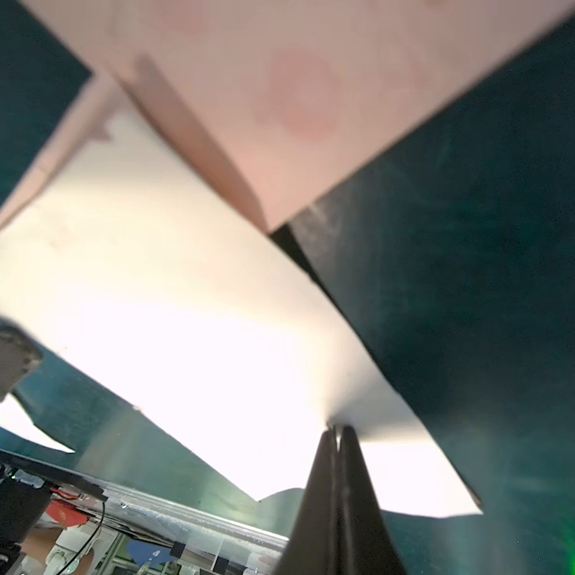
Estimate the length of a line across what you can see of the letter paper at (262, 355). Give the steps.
True size ≈ 15.3 cm
Opposite edges: (26, 181), (476, 513)
Size in pixels = sqrt((476 - 26)^2 + (513 - 181)^2) = 559 px
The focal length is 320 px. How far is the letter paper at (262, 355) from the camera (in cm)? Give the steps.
Depth = focal length * true size / size in pixels = 320 * 15.3 / 559 = 8.8 cm
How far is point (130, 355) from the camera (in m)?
0.098
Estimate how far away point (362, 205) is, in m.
0.046
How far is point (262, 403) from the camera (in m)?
0.097
